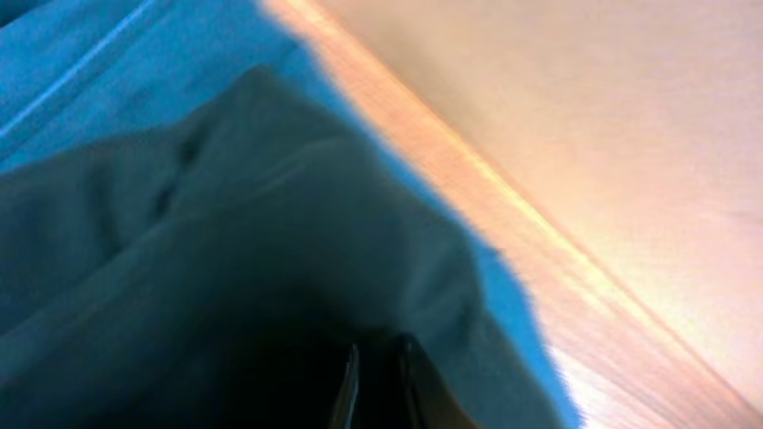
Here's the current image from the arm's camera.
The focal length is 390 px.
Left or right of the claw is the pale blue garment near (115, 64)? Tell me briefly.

Pretty sure it's left.

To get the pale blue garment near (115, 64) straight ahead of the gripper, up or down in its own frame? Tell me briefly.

Shift up.

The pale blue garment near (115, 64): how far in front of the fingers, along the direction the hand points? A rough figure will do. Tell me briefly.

Looks like 0.10 m.

